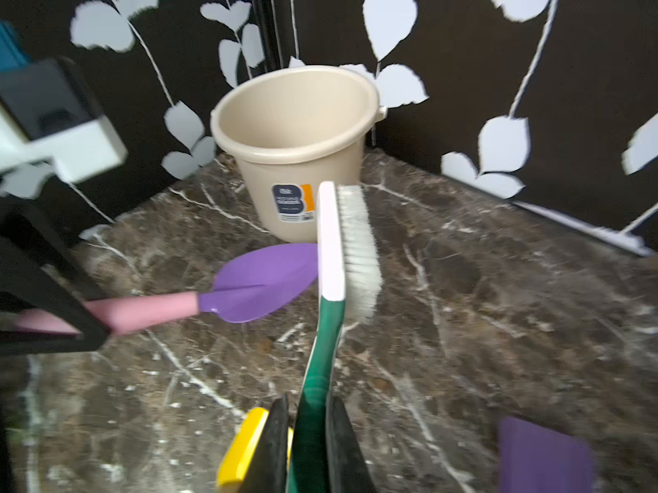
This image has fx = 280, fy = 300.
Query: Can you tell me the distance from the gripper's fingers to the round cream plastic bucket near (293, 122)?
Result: approx. 43.5 cm
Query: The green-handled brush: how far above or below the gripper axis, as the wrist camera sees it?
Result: up: 2.3 cm
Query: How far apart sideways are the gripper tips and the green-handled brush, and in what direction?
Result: right: 2.0 cm
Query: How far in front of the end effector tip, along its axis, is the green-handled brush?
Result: approx. 4.6 cm
